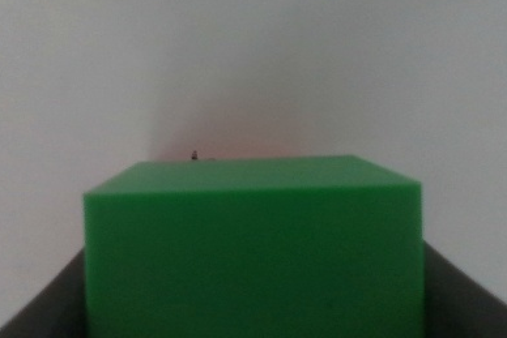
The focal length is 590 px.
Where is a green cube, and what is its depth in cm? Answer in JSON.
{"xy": [255, 259], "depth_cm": 8.7}
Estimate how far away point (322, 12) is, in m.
0.174
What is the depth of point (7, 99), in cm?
17.0
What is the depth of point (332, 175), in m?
0.104
